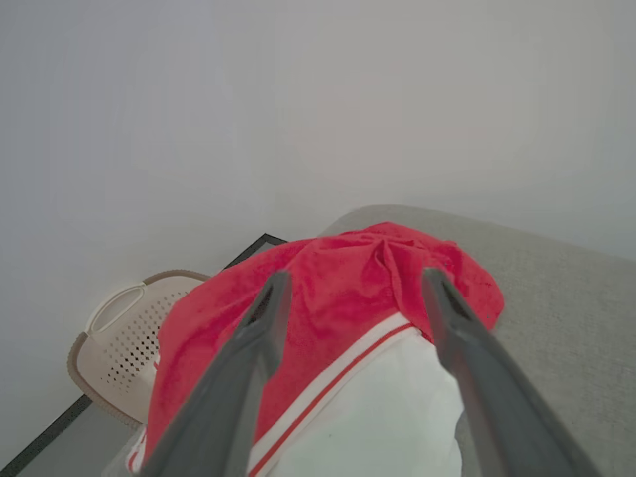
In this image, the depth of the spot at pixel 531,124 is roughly 37 centimetres.
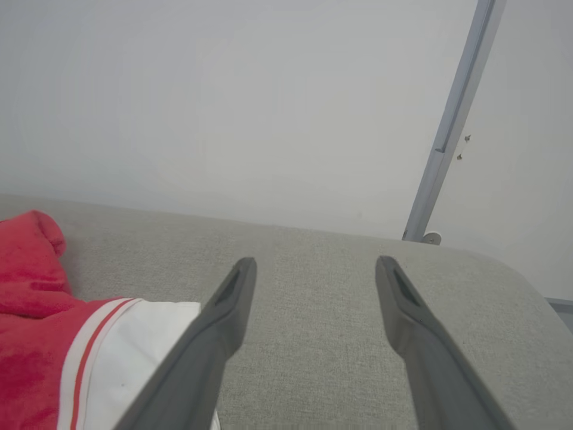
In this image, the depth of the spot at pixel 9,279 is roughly 24 centimetres.
